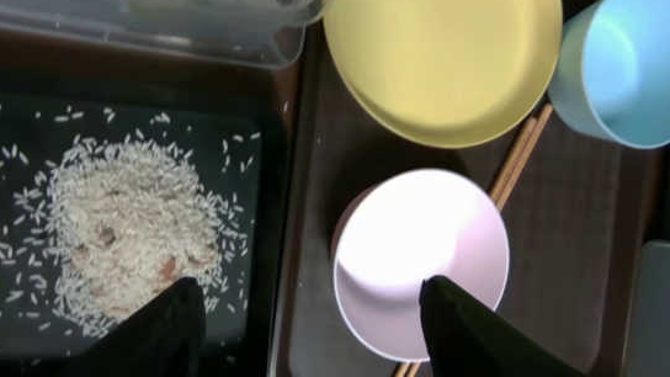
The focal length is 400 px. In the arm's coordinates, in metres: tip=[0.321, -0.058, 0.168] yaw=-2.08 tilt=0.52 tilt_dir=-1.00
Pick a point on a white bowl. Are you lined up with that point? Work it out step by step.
White bowl: at (420, 229)
Where the gripper would land: (239, 205)
Gap right in the picture ≈ 0.130 m
Gap up in the picture ≈ -0.020 m
Picture right, in the arm's axes = (cos(yaw), sin(yaw)) = (cos(-2.08), sin(-2.08)) = (-0.487, -0.873)
Picture up, in the arm's axes = (-sin(yaw), cos(yaw)) = (0.873, -0.487)
Move = gap right * picture right + gap up * picture up = 0.130 * (-0.487, -0.873) + (-0.020) * (0.873, -0.487) = (-0.081, -0.104) m
Goal = tip + move = (0.321, -0.058) + (-0.081, -0.104) = (0.240, -0.162) m
Distance to move = sqrt((-0.081)^2 + (-0.104)^2) = 0.132 m
Lined up (within 0.02 m)? 0.132 >= 0.02, so no
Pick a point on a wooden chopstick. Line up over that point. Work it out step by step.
Wooden chopstick: at (532, 128)
Where the gripper would land: (239, 205)
Gap right in the picture ≈ 0.222 m
Gap up in the picture ≈ 0.055 m
Picture right, in the arm's axes = (cos(yaw), sin(yaw)) = (cos(-2.08), sin(-2.08)) = (-0.487, -0.873)
Picture up, in the arm's axes = (-sin(yaw), cos(yaw)) = (0.873, -0.487)
Move = gap right * picture right + gap up * picture up = 0.222 * (-0.487, -0.873) + 0.055 * (0.873, -0.487) = (-0.060, -0.221) m
Goal = tip + move = (0.321, -0.058) + (-0.060, -0.221) = (0.261, -0.279) m
Distance to move = sqrt((-0.060)^2 + (-0.221)^2) = 0.229 m
Lined up already (within 0.02 m)? 0.229 >= 0.02, so no
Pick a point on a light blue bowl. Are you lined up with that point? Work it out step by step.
Light blue bowl: at (625, 83)
Where the gripper would land: (239, 205)
Gap right in the picture ≈ 0.312 m
Gap up in the picture ≈ 0.096 m
Picture right, in the arm's axes = (cos(yaw), sin(yaw)) = (cos(-2.08), sin(-2.08)) = (-0.487, -0.873)
Picture up, in the arm's axes = (-sin(yaw), cos(yaw)) = (0.873, -0.487)
Move = gap right * picture right + gap up * picture up = 0.312 * (-0.487, -0.873) + 0.096 * (0.873, -0.487) = (-0.068, -0.319) m
Goal = tip + move = (0.321, -0.058) + (-0.068, -0.319) = (0.253, -0.377) m
Distance to move = sqrt((-0.068)^2 + (-0.319)^2) = 0.326 m
Lined up (within 0.02 m)? 0.326 >= 0.02, so no
